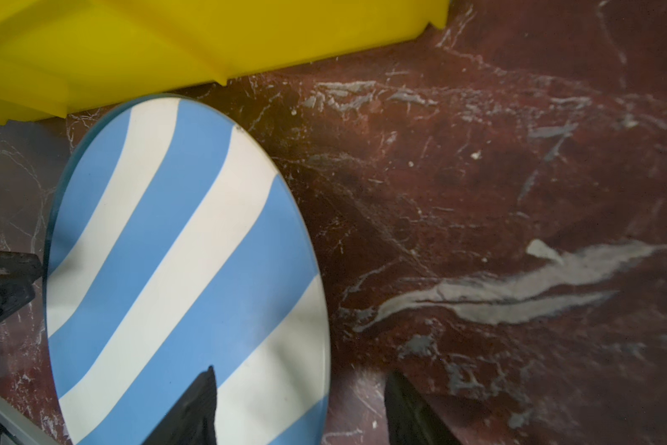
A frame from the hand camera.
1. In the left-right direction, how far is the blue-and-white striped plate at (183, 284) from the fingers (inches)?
left: 2.1 in
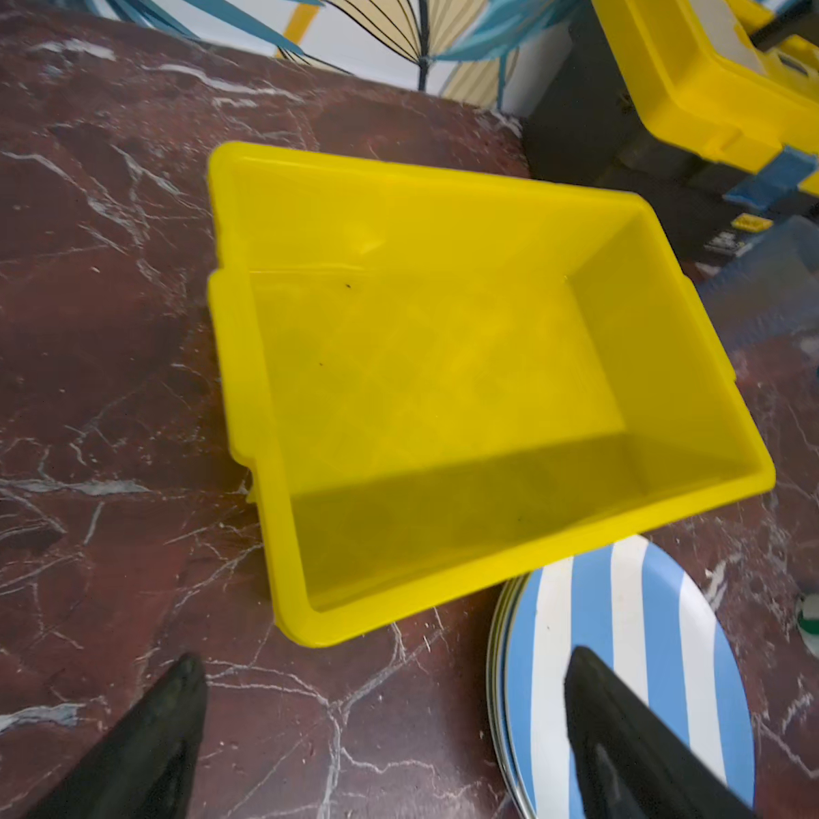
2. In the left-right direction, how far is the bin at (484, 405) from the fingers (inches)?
right: 3.3 in
